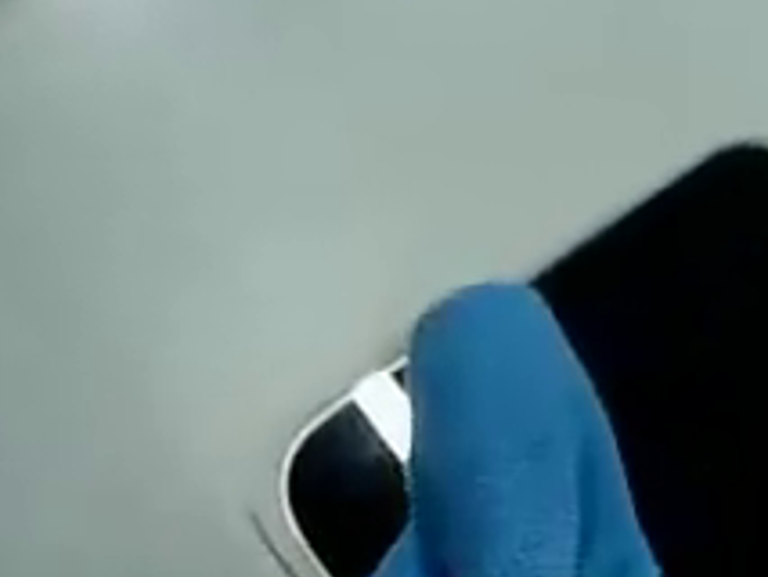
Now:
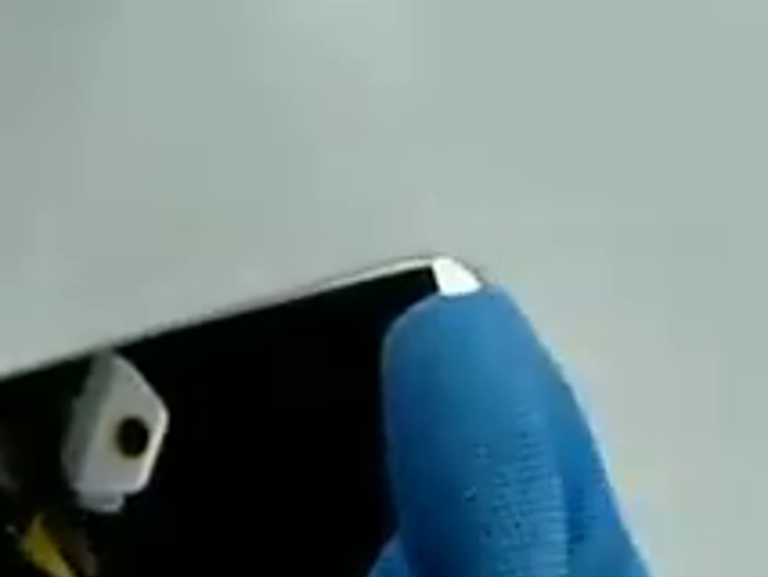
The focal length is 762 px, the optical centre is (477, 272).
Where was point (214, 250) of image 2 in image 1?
[519, 196]
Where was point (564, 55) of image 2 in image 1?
out of view
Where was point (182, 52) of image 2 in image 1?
[312, 38]
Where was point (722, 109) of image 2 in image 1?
out of view
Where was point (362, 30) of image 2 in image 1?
out of view
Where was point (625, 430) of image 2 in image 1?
out of view
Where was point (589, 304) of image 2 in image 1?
out of view
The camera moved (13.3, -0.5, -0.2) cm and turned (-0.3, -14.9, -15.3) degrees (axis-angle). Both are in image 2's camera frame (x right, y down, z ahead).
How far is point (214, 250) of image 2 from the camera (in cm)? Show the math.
Match in image 1: (519, 196)
Lens distortion: too large to triangulate
Depth by eye ≈ 18.8 cm
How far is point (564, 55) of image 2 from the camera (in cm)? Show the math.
Match in image 1: out of view, so can't triangulate
Depth by eye ≈ 22.8 cm
